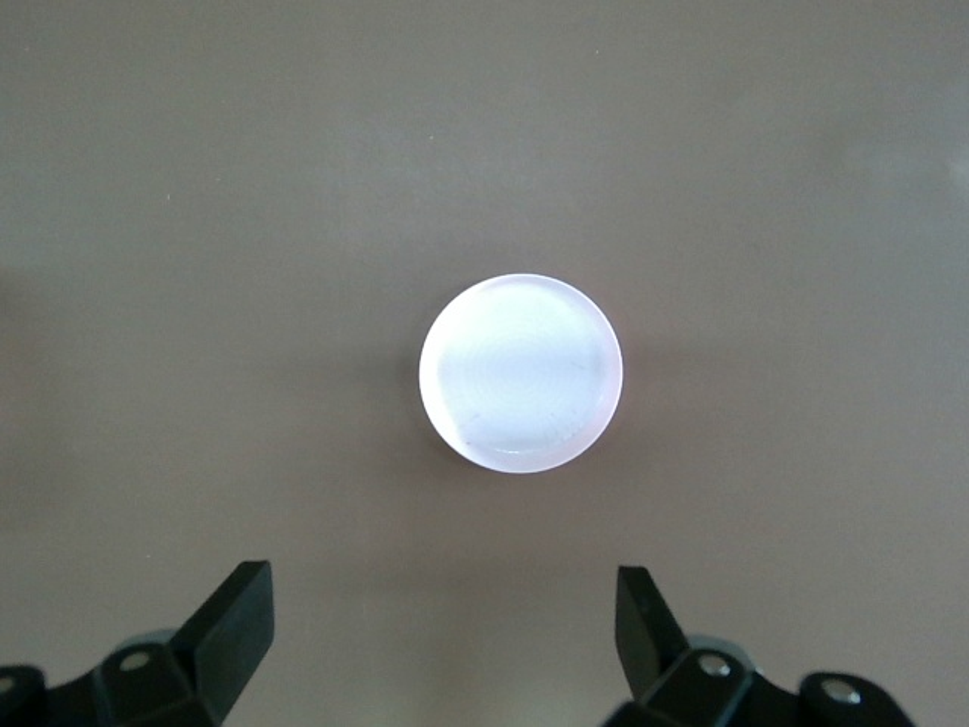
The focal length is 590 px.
fingers to the plate seen at <520, 356> how far
1) 39.0 cm 2) 82.7 cm
Answer: 1
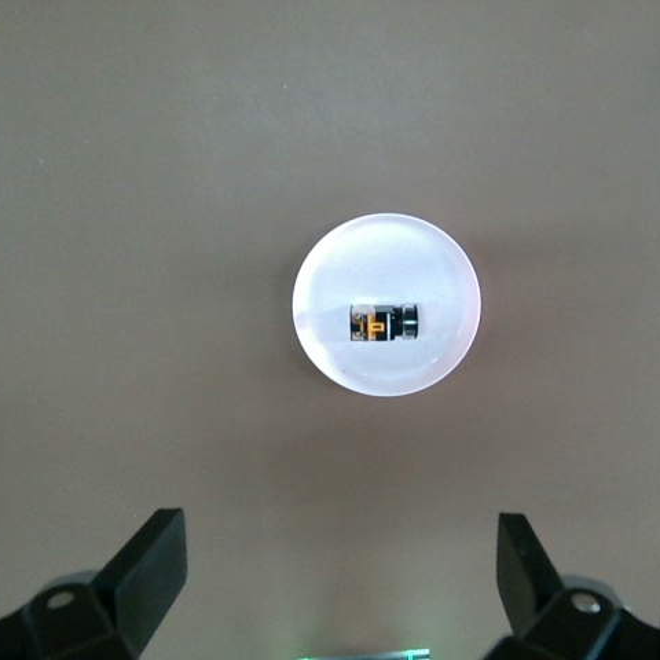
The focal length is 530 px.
fingers to the plate seen at <392, 260> how far
1) 38.5 cm 2) 57.7 cm
Answer: 1
